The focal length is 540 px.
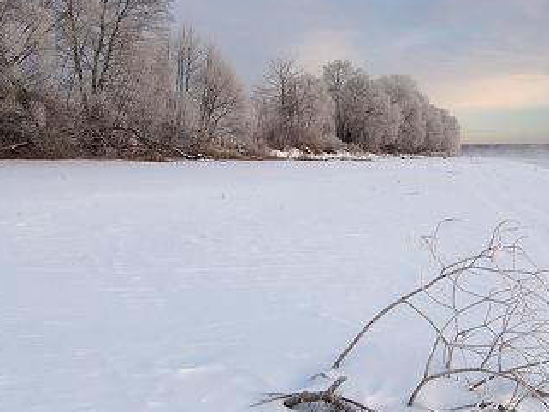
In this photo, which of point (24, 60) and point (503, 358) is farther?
point (24, 60)

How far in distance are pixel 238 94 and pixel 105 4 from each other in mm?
13789

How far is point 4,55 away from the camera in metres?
23.9

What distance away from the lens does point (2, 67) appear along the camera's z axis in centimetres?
2396

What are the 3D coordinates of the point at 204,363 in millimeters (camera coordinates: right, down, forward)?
(-532, 1209, 4094)

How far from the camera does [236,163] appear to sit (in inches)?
1159

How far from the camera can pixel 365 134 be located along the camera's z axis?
202ft

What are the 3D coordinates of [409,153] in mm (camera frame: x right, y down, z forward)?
(18128, -7042, 71202)

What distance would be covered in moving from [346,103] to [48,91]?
41.7 metres

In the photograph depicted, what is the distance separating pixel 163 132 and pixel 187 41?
1385cm

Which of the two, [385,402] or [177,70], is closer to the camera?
[385,402]

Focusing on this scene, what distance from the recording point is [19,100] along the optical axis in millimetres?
24358

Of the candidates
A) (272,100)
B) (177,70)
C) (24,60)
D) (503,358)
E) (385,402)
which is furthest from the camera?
(272,100)

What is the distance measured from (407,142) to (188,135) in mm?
43473

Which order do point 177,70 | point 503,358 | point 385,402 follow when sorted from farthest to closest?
point 177,70, point 503,358, point 385,402

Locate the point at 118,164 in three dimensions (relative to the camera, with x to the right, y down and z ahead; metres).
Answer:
(-6.64, -1.74, 23.50)

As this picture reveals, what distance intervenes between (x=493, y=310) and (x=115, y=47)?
28.6 meters

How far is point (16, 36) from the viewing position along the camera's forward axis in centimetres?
2404

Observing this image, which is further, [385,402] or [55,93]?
[55,93]

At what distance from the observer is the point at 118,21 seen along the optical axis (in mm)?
30190

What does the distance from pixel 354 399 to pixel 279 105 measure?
53016 mm

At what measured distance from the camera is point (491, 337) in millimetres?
4851

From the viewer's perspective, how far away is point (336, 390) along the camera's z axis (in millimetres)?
3599
